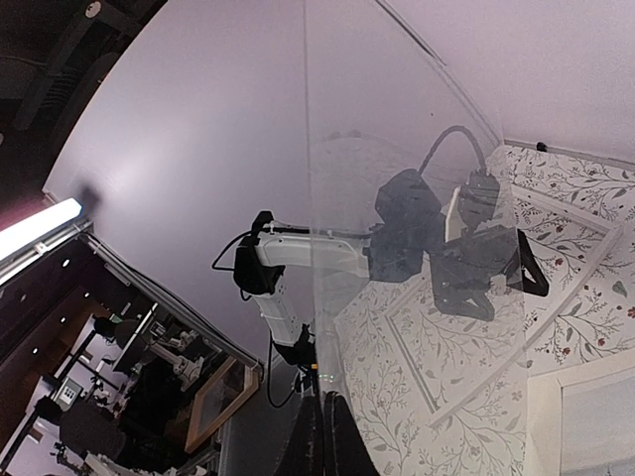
Of the point at (539, 429) and the point at (290, 239), the one sitting further away is the point at (290, 239).
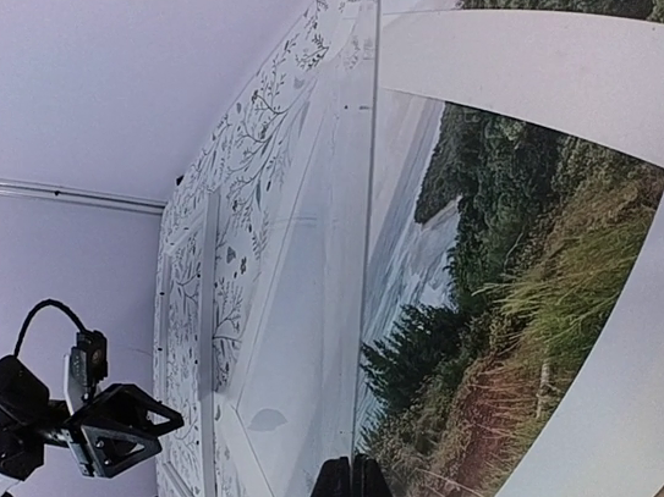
Of the point at (613, 279) and the point at (484, 42), the one sitting further away is the point at (484, 42).
